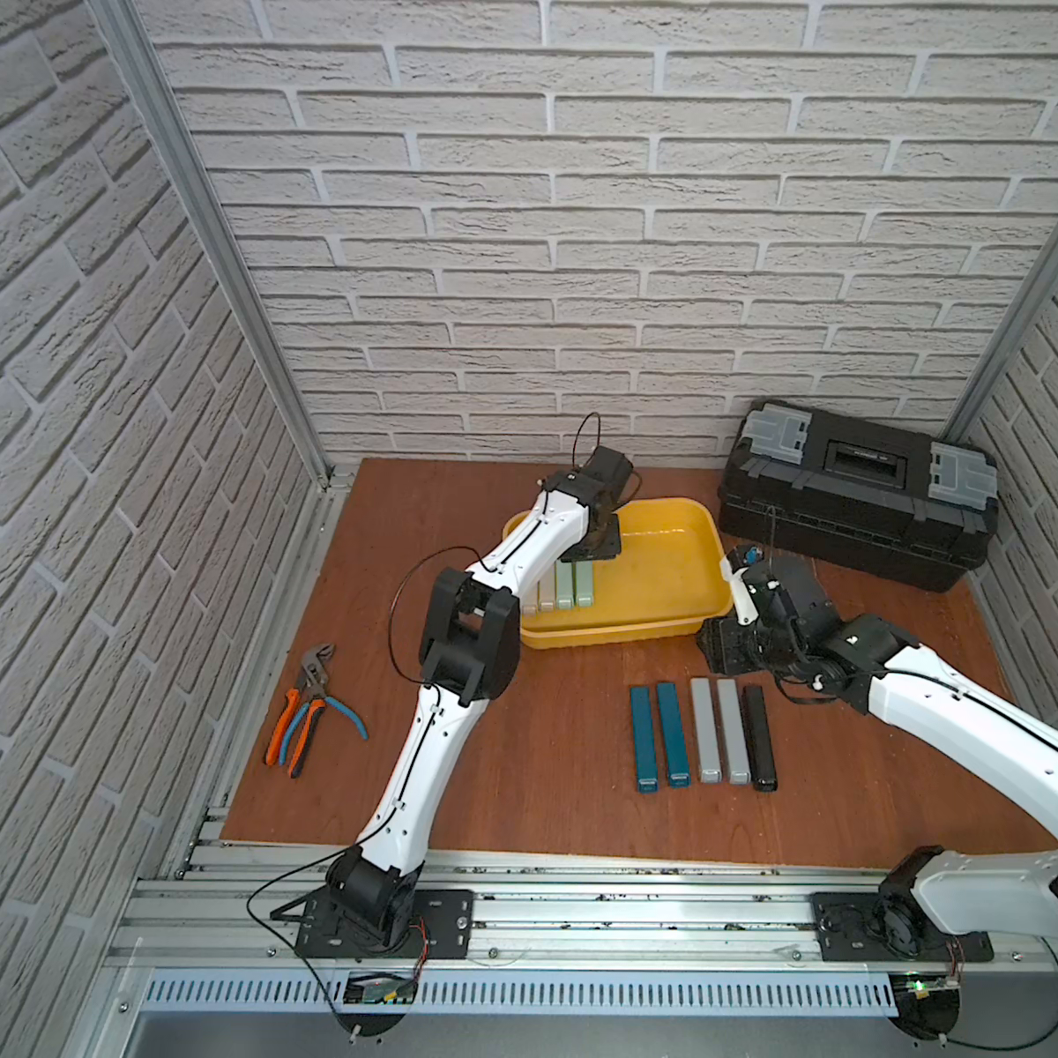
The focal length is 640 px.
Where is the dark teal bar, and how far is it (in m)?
(647, 776), 0.846 m
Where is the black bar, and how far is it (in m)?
(764, 780), 0.845 m
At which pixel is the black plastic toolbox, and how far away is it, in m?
(903, 506), 0.962 m
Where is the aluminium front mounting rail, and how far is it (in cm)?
(677, 912), 77.1 cm
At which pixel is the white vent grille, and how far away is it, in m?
(294, 994), 0.713 m
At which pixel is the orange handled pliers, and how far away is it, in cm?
(313, 718), 90.7 cm
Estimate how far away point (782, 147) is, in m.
0.828
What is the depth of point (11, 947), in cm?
61.1
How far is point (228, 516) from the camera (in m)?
0.958
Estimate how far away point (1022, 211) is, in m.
0.886
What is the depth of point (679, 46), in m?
0.739
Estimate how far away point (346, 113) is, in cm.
79.6
